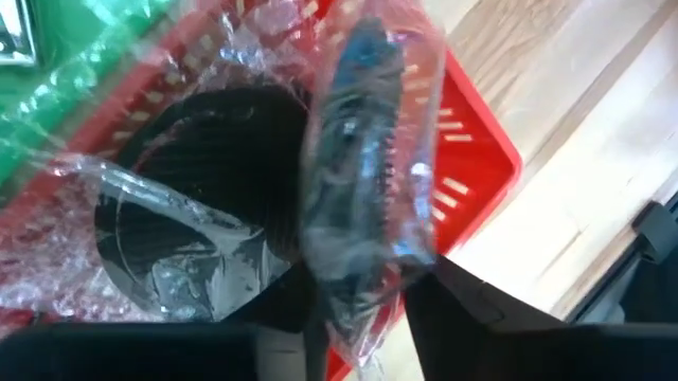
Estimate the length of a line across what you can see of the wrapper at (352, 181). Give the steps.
Real size ≈ 3.1 cm
Endpoints: (304, 178), (431, 186)
Size in the image = sqrt((431 - 304)^2 + (186 - 178)^2) = 127 px
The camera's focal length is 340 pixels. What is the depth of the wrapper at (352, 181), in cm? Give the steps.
Distance = focal length * real size / size in the image = 340 * 3.1 / 127 = 8.3 cm
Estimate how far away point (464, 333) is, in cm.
6.4
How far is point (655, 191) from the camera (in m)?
0.257
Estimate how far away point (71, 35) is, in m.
0.113
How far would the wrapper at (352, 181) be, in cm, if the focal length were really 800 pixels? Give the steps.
Distance = focal length * real size / size in the image = 800 * 3.1 / 127 = 19.5 cm
